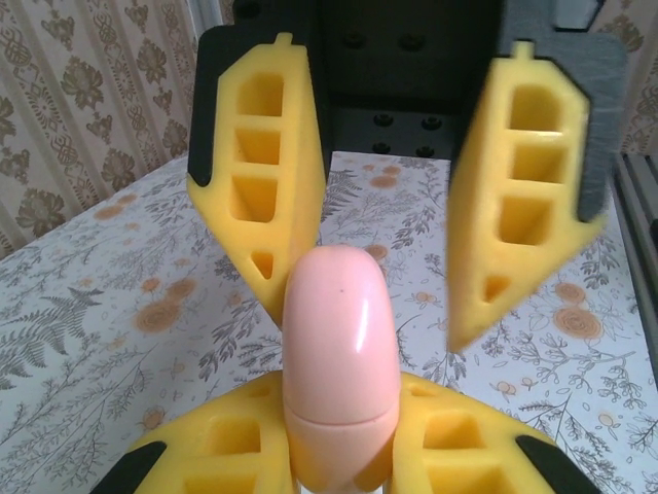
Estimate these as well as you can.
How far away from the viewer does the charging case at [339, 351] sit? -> 63 mm
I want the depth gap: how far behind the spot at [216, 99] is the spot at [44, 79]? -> 440 mm
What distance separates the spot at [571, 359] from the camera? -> 328 mm
